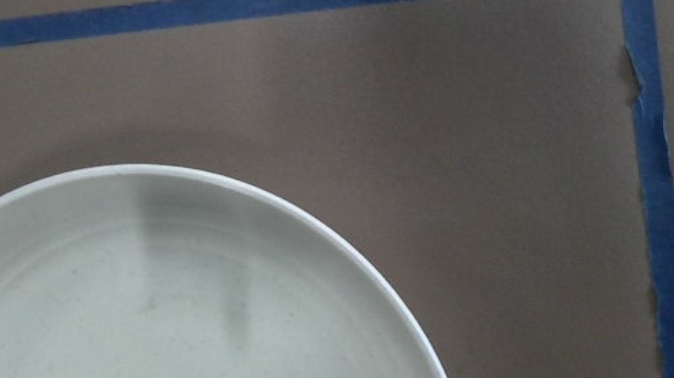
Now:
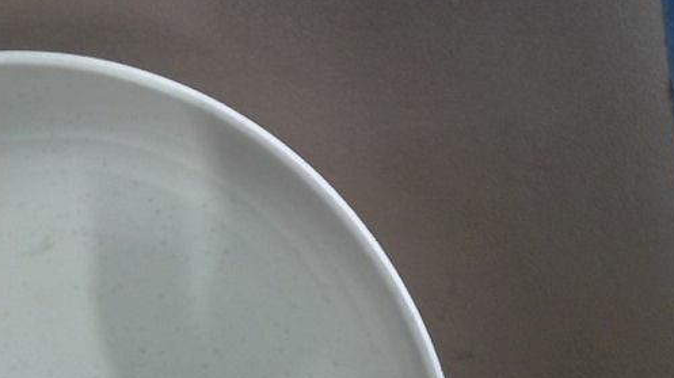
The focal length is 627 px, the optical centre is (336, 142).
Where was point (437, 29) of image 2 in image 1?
[457, 142]
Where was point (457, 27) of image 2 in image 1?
[473, 142]
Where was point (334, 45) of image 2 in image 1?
[377, 153]
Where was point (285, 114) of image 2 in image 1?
[338, 206]
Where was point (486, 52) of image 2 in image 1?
[495, 161]
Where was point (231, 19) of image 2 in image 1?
[297, 131]
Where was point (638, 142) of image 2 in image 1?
[615, 235]
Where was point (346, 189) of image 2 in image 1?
[385, 266]
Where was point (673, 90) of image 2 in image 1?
[642, 195]
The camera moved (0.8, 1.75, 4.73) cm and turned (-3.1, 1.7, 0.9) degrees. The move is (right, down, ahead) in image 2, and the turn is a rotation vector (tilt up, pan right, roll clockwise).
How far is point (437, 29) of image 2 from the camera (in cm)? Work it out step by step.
Match in image 1: (457, 142)
Lens distortion: small
Corrected for the turn = (457, 142) rotated by (3.1, -1.7, -0.9) degrees = (438, 106)
Shift in y = 106 − 29 = 77 px
Pixels from centre = 106 − 142 = -36 px
Depth = (focal length × move down − pixels from centre × move ahead) / shift = (627 × 1.75 − (-36) × 4.73) / 77 = (1097.25 − (-170.28)) / 77 = 1267.53 / 77 = 16.5 cm
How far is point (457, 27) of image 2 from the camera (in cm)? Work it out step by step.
Match in image 1: (473, 142)
Lens distortion: small
Corrected for the turn = (473, 142) rotated by (3.1, -1.7, -0.9) degrees = (454, 106)
Shift in y = 106 − 27 = 79 px
Pixels from centre = 106 − 142 = -36 px
Depth = (focal length × move down − pixels from centre × move ahead) / shift = (627 × 1.75 − (-36) × 4.73) / 79 = (1097.25 − (-170.28)) / 79 = 1267.53 / 79 = 16.0 cm
